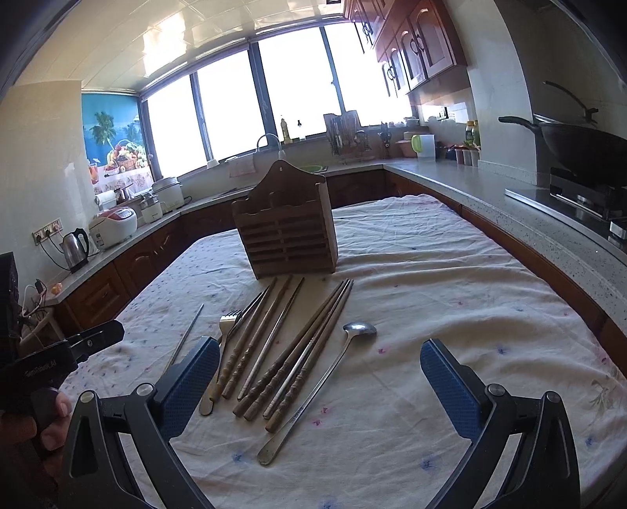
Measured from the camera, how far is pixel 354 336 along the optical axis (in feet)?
0.81

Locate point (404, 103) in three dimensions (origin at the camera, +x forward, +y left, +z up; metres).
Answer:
(1.675, -0.761, 1.461)

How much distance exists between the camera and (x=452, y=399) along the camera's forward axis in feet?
0.23

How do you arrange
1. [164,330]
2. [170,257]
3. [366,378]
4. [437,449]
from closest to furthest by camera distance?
[437,449] < [366,378] < [164,330] < [170,257]

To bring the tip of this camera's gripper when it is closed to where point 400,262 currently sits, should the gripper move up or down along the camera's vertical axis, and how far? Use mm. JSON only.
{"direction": "up", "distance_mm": 46}

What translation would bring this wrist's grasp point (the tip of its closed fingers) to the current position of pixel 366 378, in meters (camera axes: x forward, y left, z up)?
(0.067, -0.042, -0.061)

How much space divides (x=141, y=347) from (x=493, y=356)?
1.497ft

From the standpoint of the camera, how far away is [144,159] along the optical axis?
184.6 centimetres

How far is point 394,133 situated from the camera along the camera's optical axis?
64.77 inches

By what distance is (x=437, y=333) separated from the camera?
0.22 metres

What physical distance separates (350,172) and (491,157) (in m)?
0.85

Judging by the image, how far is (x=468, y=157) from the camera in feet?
2.91

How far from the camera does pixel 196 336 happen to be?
29.6 centimetres

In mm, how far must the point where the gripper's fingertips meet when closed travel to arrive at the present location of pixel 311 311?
177

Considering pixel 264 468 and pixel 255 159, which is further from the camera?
pixel 255 159

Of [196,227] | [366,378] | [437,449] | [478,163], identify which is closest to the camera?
[437,449]

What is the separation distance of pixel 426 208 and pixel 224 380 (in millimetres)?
593

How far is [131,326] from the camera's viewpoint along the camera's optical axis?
0.35 metres

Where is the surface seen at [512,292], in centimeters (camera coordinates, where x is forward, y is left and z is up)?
(23.5, -24.9, -3.1)

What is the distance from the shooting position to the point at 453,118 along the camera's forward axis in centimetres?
118.2

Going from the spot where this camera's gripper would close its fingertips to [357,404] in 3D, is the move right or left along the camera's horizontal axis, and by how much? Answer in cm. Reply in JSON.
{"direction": "right", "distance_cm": 3.1}

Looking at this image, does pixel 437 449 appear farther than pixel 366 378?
No

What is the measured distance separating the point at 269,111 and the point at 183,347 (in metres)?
2.18

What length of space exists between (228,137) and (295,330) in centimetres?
228.9

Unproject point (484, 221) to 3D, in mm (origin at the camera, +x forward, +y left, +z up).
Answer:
(408, -344, 97)

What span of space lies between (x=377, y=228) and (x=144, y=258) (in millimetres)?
1312
